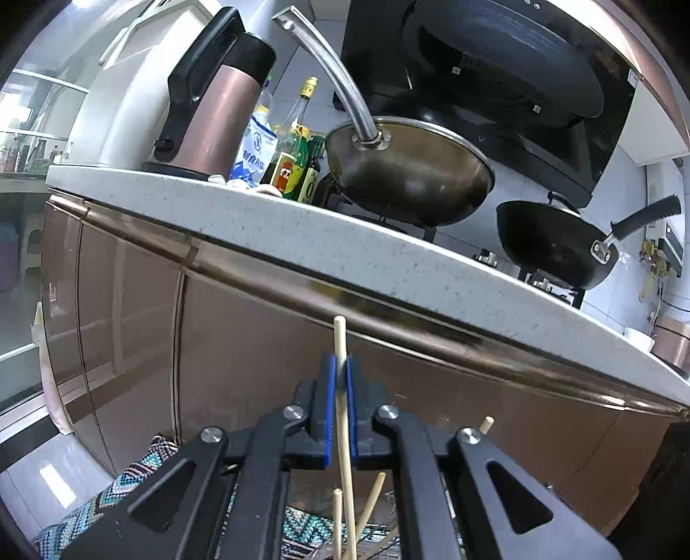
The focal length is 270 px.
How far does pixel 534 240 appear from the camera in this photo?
394mm

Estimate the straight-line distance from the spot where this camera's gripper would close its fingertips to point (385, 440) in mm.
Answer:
61

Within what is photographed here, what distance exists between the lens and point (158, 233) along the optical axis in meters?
0.215

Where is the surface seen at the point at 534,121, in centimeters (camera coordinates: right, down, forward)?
(54.0, -47.2, 47.7)

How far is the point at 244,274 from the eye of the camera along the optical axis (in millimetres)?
206

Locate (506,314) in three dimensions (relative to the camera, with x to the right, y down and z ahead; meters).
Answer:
(0.125, 0.019, 0.173)

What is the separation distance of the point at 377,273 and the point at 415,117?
2.182ft

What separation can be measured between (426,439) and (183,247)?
24.2 cm

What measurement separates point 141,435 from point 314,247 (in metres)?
0.412

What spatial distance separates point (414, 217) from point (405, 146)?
0.151 metres

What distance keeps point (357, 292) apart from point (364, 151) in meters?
0.262

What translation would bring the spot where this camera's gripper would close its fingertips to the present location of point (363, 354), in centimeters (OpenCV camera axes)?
(1.7, 1.5, 7.1)

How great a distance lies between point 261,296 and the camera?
20.6 cm

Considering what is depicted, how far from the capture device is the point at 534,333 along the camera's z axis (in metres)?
0.171

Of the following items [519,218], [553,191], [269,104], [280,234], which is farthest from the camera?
[553,191]

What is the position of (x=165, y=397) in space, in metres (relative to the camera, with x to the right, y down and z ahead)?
(-0.216, 0.132, 0.252)

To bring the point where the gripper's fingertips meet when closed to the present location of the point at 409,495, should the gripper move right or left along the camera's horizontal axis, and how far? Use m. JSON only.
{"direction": "right", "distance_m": 0.016}

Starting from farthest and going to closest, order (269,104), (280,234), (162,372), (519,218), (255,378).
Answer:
(269,104) > (519,218) > (162,372) > (255,378) > (280,234)

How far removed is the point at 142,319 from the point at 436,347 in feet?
0.986

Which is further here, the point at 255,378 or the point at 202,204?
the point at 255,378

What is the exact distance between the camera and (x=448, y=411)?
7.86 inches

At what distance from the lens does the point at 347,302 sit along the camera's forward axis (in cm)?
19.6

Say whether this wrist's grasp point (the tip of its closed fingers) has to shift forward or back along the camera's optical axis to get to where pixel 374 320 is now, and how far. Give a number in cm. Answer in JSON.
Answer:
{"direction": "forward", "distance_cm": 6.5}

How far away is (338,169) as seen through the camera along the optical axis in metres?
0.426

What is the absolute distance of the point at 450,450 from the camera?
6.6 centimetres

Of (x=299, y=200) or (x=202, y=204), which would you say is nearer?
(x=202, y=204)

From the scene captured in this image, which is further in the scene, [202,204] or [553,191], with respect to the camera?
[553,191]
